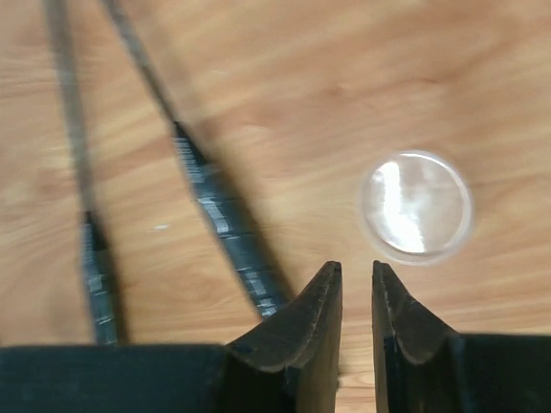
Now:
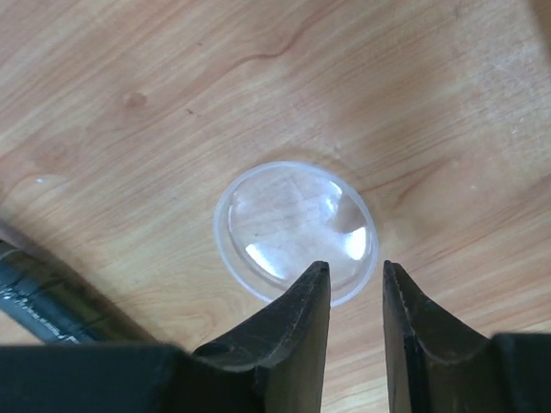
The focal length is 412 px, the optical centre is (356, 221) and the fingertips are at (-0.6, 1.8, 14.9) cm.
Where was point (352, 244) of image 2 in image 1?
[450, 224]
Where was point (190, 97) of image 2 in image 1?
[371, 96]
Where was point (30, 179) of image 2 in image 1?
[243, 126]
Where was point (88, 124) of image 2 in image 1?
[298, 99]
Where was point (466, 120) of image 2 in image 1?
out of view
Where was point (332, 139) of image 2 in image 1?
[460, 145]
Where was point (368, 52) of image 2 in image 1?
[502, 93]
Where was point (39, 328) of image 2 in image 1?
[219, 225]
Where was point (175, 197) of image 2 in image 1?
[336, 160]
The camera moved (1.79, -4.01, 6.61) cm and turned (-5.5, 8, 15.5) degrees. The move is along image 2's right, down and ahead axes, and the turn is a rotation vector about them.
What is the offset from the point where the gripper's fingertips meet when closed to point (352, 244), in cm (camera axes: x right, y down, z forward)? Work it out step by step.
In image 1: (450, 224)
Lens distortion: small
With the camera's turn undone = (450, 224) rotated by (5.5, -8, -15.5) degrees = (384, 168)
Disparity in y = 168 - 244 = -76 px
Pixels from centre = 168 - 221 = -53 px
Depth = (focal length × move down - pixels from centre × move ahead) / disparity = (412 × (-4.01) - (-53) × 6.61) / (-76) = (-1652.12 - (-350.33)) / (-76) = -1301.79 / (-76) = 17.1 cm
Right of the camera = (x - centre x) × depth / focal length = (352 - 356) × 17.1 / 412 = -0.2 cm
Down from the camera = (y - centre y) × depth / focal length = (244 - 221) × 17.1 / 412 = 1.0 cm
Offset = (right, down, depth) - fingertips = (-0.2, 1.0, 17.1) - (-0.6, 1.8, 14.9) = (0.4, -0.8, 2.2) cm
Between the fingers? no
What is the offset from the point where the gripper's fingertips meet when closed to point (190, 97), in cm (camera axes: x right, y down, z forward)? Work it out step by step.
In image 1: (371, 96)
Lens distortion: small
With the camera's turn undone = (371, 96) rotated by (5.5, -8, -15.5) degrees = (272, 59)
Disparity in x = 272 - 190 = 82 px
Pixels from centre = 272 - 356 = -84 px
Depth = (focal length × move right - pixels from centre × move ahead) / disparity = (412 × 1.79 - (-84) × 6.61) / 82 = (737.48 - (-555.24)) / 82 = 1292.72 / 82 = 15.8 cm
Right of the camera = (x - centre x) × depth / focal length = (190 - 356) × 15.8 / 412 = -6.4 cm
Down from the camera = (y - centre y) × depth / focal length = (97 - 221) × 15.8 / 412 = -4.8 cm
Offset = (right, down, depth) - fingertips = (-6.4, -4.8, 15.8) - (-0.6, 1.8, 14.9) = (-5.8, -6.6, 0.9) cm
Between the fingers? no
